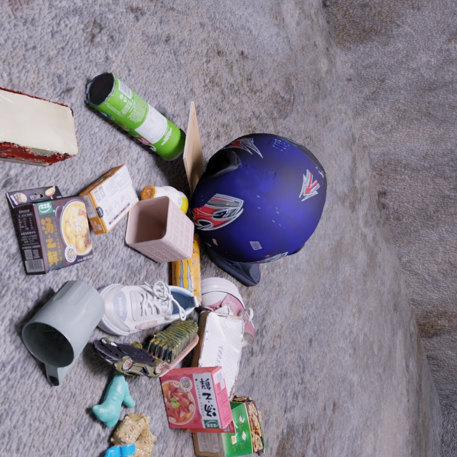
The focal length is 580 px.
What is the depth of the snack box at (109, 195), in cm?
101.2
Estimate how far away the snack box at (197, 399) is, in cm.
106.7
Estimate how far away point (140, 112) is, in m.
1.074
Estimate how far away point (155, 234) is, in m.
1.052
